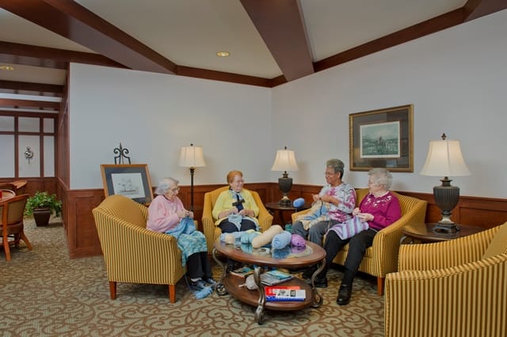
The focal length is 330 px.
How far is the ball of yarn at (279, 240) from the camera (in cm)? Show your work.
Opposite edges: (271, 240), (291, 240)
Real size ≈ 16.1 cm
Size in pixels = 291 − 271 = 20 px
Depth = focal length × real size ÷ size in pixels = 330 × 16.1 ÷ 20 = 265.7 cm
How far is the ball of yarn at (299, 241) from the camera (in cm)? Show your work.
Opposite edges: (290, 241), (306, 241)
Real size ≈ 13.3 cm
Size in pixels = 306 − 290 = 16 px
Depth = focal length × real size ÷ size in pixels = 330 × 13.3 ÷ 16 = 274.3 cm
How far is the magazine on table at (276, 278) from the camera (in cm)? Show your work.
Opposite edges: (261, 282), (292, 275)
Real size ≈ 28.1 cm
Size in pixels = √((292 − 261)² + (282 − 275)²) = 32 px
Depth = focal length × real size ÷ size in pixels = 330 × 28.1 ÷ 32 = 289.8 cm
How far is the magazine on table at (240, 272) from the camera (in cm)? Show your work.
Opposite edges: (232, 274), (252, 267)
Real size ≈ 20.3 cm
Size in pixels = √((252 − 232)² + (274 − 267)²) = 21 px
Depth = focal length × real size ÷ size in pixels = 330 × 20.3 ÷ 21 = 319.0 cm
